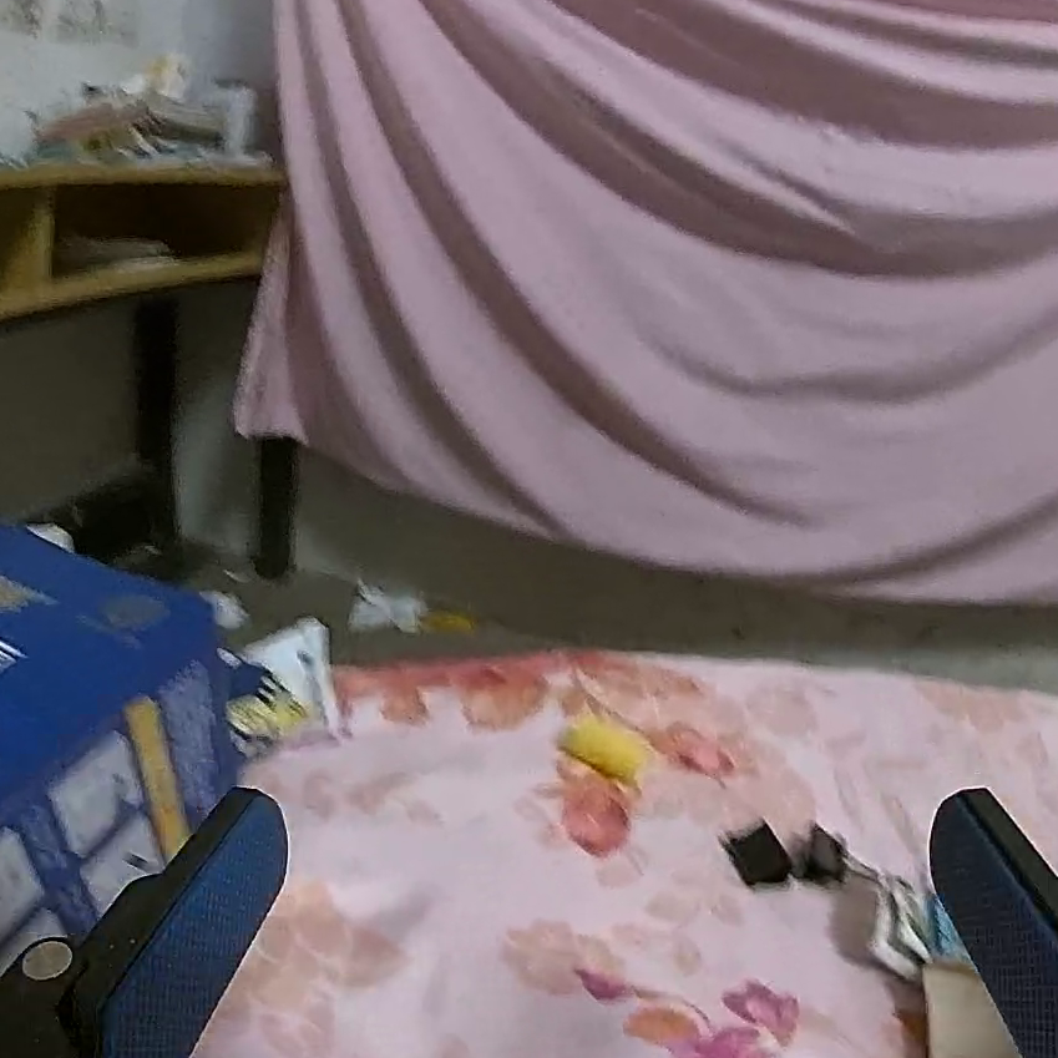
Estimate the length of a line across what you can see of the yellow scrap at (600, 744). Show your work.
Real size ≈ 3.1 cm
Edges: (567, 727), (642, 767)
Size in the image = √((642 - 567)² + (767 - 727)²) = 85 px
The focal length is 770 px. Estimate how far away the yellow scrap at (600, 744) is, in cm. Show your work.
Distance from the camera = focal length × real size / size in the image = 770 × 3.1 / 85 = 28.1 cm
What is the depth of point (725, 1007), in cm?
17.6
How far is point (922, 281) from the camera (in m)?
0.920
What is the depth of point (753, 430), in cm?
100.9
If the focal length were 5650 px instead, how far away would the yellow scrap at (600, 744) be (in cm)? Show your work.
Distance from the camera = focal length × real size / size in the image = 5650 × 3.1 / 85 = 206.1 cm
